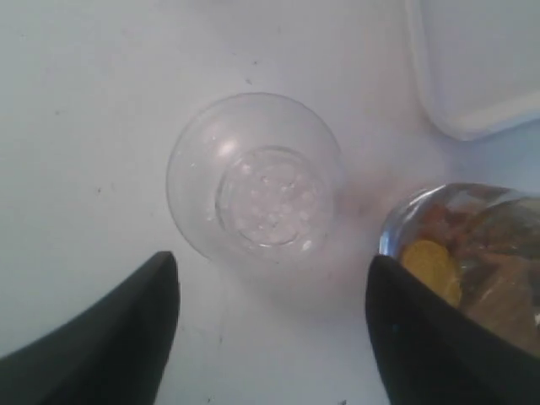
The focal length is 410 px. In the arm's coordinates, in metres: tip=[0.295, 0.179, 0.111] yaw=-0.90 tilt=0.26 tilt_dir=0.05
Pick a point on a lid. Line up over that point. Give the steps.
Lid: pixel (257, 181)
Spot straight below the gripper: (239, 219)
Offset right in the picture ≈ 0.009 m
Offset up in the picture ≈ 0.020 m
Picture right, in the arm's axes = (cos(yaw), sin(yaw)) = (cos(-0.90), sin(-0.90)) = (0.622, -0.783)
Picture up, in the arm's axes = (-sin(yaw), cos(yaw)) = (0.783, 0.622)
Move = offset right × picture right + offset up × picture up = 0.009 × (0.622, -0.783) + 0.020 × (0.783, 0.622) = (0.021, 0.005) m
Target = tip + move = (0.295, 0.179) + (0.021, 0.005) = (0.316, 0.184) m
Distance to move = √(0.021² + 0.005²) = 0.022 m
Lined up before the move (within 0.02 m)? 0.022 ≥ 0.02, so no
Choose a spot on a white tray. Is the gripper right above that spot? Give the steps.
White tray: pixel (486, 67)
Spot straight below the gripper: (239, 219)
Offset right in the picture ≈ 0.132 m
Offset up in the picture ≈ 0.083 m
Picture right, in the arm's axes = (cos(yaw), sin(yaw)) = (cos(-0.90), sin(-0.90)) = (0.622, -0.783)
Picture up, in the arm's axes = (-sin(yaw), cos(yaw)) = (0.783, 0.622)
Move = offset right × picture right + offset up × picture up = 0.132 × (0.622, -0.783) + 0.083 × (0.783, 0.622) = (0.147, -0.052) m
Target = tip + move = (0.295, 0.179) + (0.147, -0.052) = (0.442, 0.127) m
Distance to move = √(0.147² + (-0.052)²) = 0.156 m
Lined up (within 0.02 m)? 0.156 ≥ 0.02, so no
